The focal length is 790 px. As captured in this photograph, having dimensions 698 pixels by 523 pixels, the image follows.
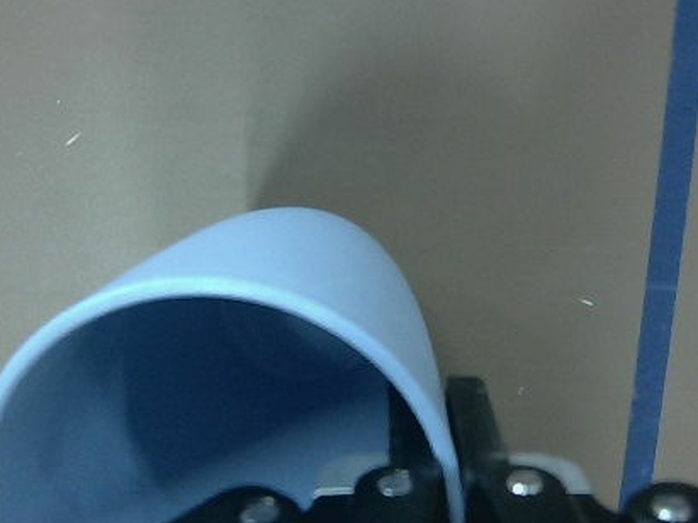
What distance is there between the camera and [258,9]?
0.22 meters

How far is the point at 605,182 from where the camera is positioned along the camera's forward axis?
221mm

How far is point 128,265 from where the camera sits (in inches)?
9.46

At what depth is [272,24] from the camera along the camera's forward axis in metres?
0.22

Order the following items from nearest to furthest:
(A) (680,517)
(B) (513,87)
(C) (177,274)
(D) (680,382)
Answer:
(A) (680,517)
(C) (177,274)
(B) (513,87)
(D) (680,382)

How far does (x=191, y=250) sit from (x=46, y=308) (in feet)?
0.36

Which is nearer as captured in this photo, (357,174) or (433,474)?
(433,474)

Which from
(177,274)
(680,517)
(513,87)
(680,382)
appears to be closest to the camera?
(680,517)

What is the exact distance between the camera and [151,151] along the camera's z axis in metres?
0.23

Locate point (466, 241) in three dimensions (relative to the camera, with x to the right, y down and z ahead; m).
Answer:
(0.034, -0.006, 0.228)

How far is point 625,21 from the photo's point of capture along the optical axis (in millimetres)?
210

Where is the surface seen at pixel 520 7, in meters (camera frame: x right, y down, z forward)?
(0.047, -0.070, 0.212)

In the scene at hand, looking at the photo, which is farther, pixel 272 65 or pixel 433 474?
pixel 272 65

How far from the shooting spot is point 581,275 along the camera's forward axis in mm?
228

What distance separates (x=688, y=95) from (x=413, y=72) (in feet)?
0.25

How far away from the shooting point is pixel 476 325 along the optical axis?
235 millimetres

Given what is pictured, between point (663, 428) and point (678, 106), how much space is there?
0.322 feet

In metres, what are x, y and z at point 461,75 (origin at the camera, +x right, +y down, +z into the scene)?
(0.031, -0.052, 0.216)

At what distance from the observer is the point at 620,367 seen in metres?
0.24

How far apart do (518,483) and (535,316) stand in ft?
0.41

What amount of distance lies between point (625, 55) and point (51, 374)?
0.17 m

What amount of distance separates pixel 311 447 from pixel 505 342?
0.07 m

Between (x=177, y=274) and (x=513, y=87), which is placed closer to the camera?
(x=177, y=274)
